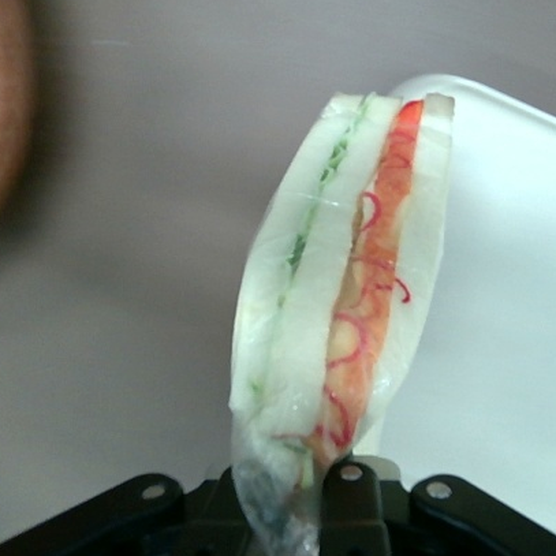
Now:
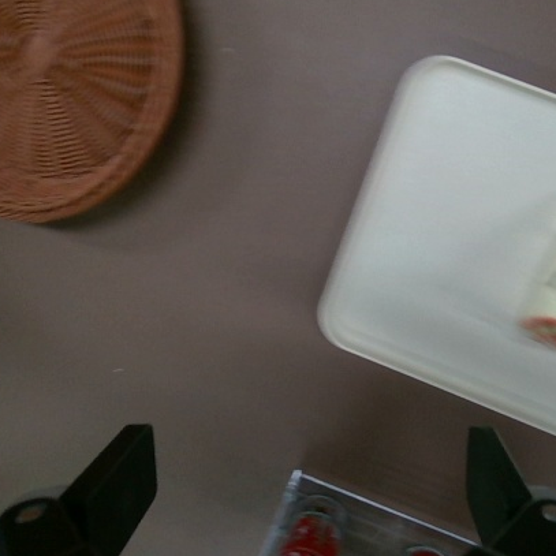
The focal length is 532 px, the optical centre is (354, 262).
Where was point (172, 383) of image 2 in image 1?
[54, 504]
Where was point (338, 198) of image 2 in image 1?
hidden
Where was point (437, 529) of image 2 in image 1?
out of view
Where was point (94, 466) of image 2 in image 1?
on the gripper
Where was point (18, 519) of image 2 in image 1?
on the gripper
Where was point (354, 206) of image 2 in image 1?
hidden
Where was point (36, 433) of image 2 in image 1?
out of view
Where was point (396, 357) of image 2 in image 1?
hidden
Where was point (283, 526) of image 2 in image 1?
out of view
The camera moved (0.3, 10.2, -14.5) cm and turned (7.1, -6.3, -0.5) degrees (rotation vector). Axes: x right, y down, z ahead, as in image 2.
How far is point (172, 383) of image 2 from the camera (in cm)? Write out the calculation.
In image 1: (54, 504)
Lens distortion: small
Without the rotation = (54, 504) rotated by (-7.1, 6.3, 0.5) degrees = (108, 570)
Shift in y = 570 - 383 = 187 px
Pixels from centre = 570 - 262 = 308 px
Depth = (focal length * move down - pixels from centre * move ahead) / shift = (532 * 10.2 - 308 * (-14.5)) / 187 = (5426.4 - (-4466)) / 187 = 9892.4 / 187 = 52.9 cm
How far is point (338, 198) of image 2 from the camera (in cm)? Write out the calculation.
In image 1: hidden, so can't triangulate
Estimated depth ≈ 46.8 cm
